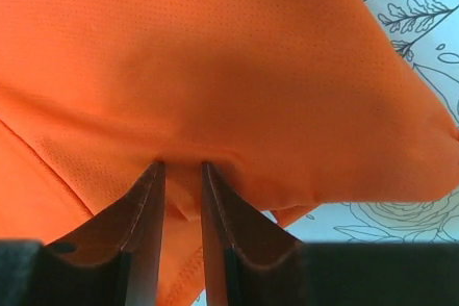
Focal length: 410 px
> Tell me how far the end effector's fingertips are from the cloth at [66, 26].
It measures 65 millimeters.
